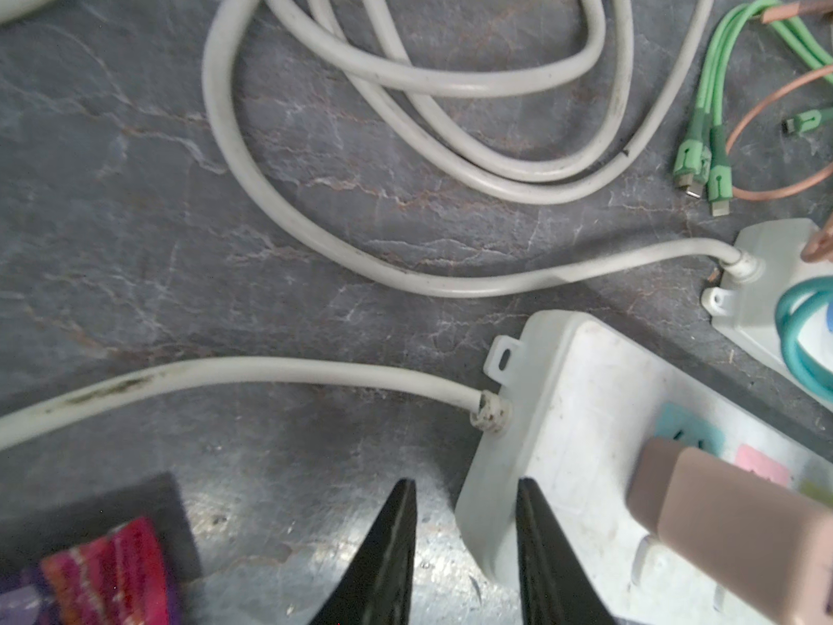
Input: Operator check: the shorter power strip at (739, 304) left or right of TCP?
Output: right
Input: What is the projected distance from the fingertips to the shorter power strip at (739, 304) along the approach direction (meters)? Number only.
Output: 0.077
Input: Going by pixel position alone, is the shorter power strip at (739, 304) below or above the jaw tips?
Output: above
